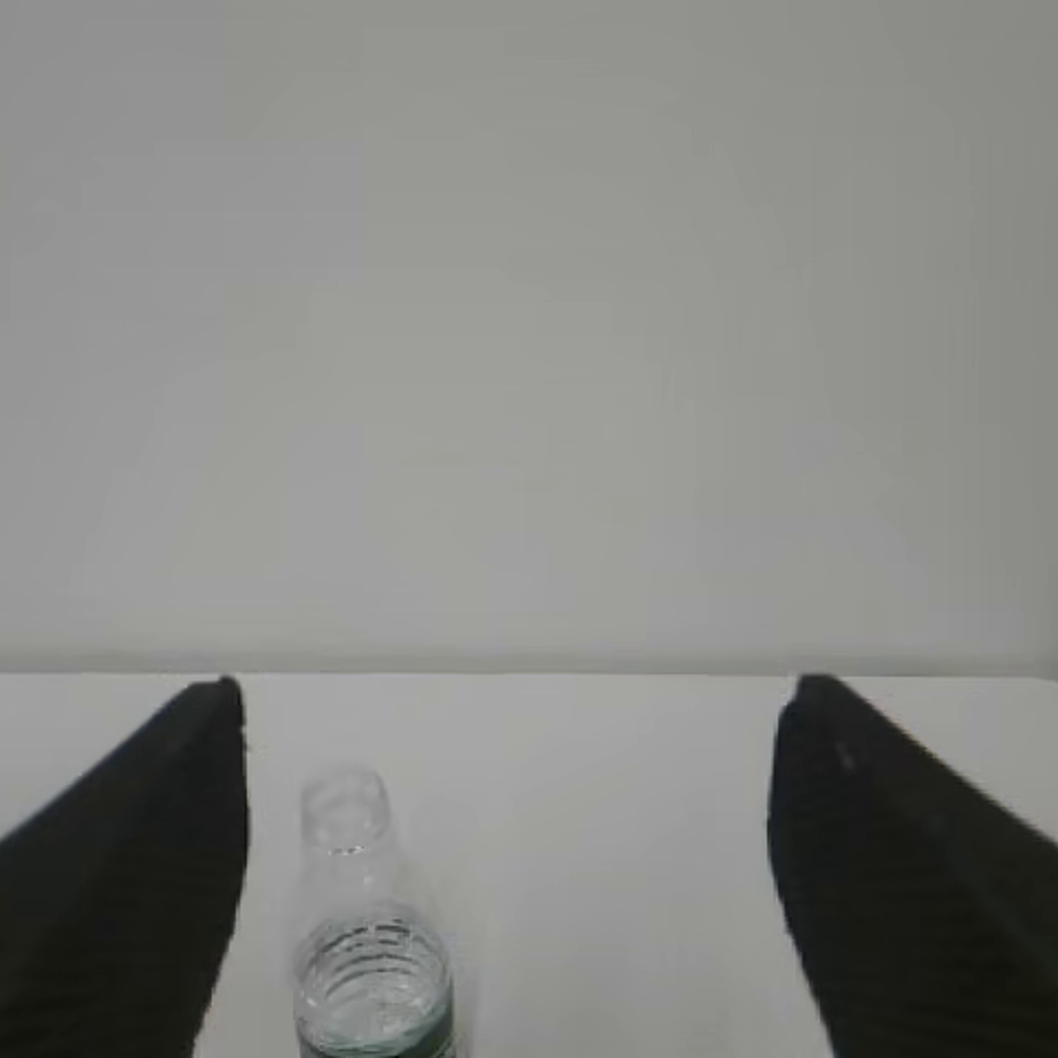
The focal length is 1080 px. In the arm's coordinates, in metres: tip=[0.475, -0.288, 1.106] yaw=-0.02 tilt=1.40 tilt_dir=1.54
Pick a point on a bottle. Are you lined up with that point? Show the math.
Bottle: pixel (362, 951)
Going straight down, the gripper lands: below the picture
Gap right in the picture ≈ -0.038 m
Gap up in the picture ≈ 0.143 m
Picture right, in the arm's axes = (cos(yaw), sin(yaw)) = (cos(-0.02), sin(-0.02)) = (1.000, -0.020)
Picture up, in the arm's axes = (-sin(yaw), cos(yaw)) = (0.020, 1.000)
Move = gap right × picture right + gap up × picture up = -0.038 × (1.000, -0.020) + 0.143 × (0.020, 1.000) = (-0.035, 0.144) m
Target = tip + move = (0.475, -0.288) + (-0.035, 0.144) = (0.440, -0.144) m
Distance to move = √((-0.035)² + 0.144²) = 0.148 m
Lined up (within 0.02 m)? 0.148 ≥ 0.02, so no
